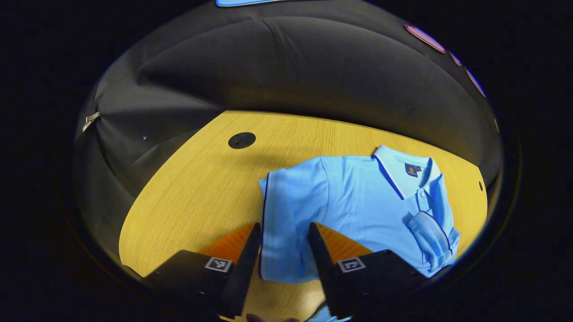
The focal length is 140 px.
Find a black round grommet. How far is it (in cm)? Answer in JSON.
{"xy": [241, 140], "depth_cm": 24.1}
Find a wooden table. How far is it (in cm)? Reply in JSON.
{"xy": [196, 192], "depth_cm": 16.7}
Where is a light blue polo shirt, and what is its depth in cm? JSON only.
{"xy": [367, 201], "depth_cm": 15.3}
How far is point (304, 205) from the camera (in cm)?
15.8
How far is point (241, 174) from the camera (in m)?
0.192
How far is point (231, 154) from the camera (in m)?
0.217
